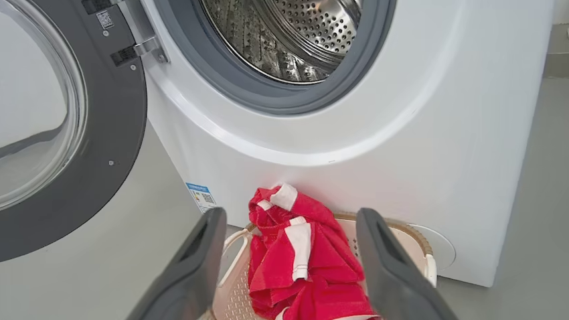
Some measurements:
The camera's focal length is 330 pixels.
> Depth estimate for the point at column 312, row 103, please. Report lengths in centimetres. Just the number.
43.6
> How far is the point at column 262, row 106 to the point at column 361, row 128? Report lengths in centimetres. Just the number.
14.9
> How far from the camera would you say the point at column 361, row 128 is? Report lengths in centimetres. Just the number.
42.5
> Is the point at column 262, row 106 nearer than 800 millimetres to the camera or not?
Yes
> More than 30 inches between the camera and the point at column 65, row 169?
No
